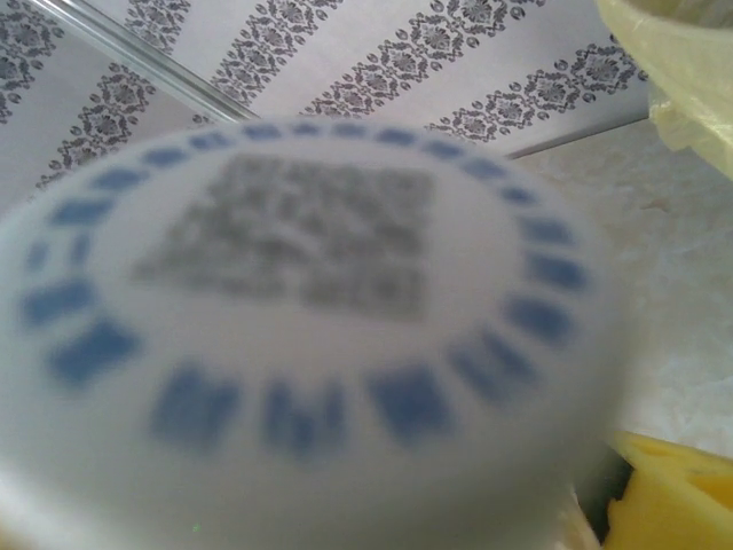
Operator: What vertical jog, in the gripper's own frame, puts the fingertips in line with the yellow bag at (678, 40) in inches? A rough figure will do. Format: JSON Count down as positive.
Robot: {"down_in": -3}
